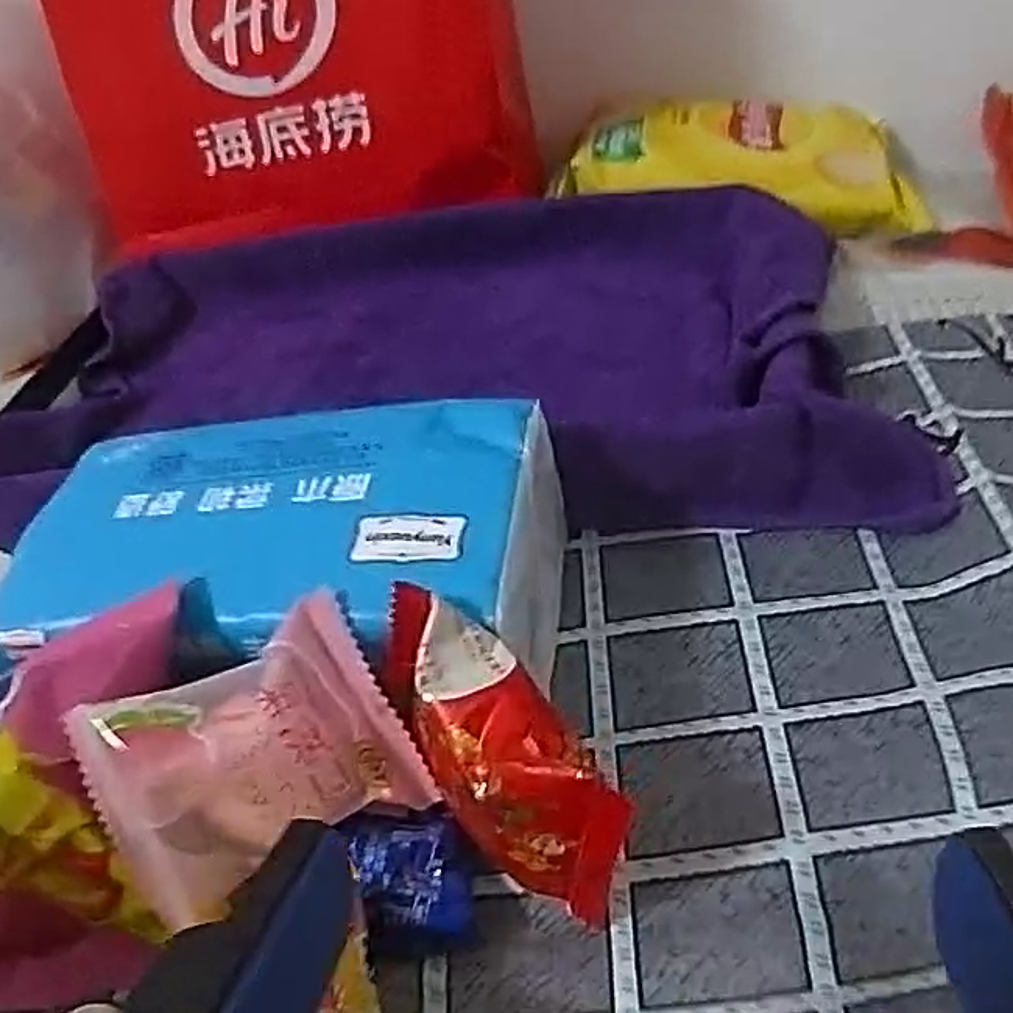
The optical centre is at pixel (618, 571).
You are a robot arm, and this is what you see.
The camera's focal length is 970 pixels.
**Question:** Where would the red packet be in the camera's coordinate system (x right, y up, z forward)? Give x, y, z in millimeters.
**Answer:** (-22, -36, 182)

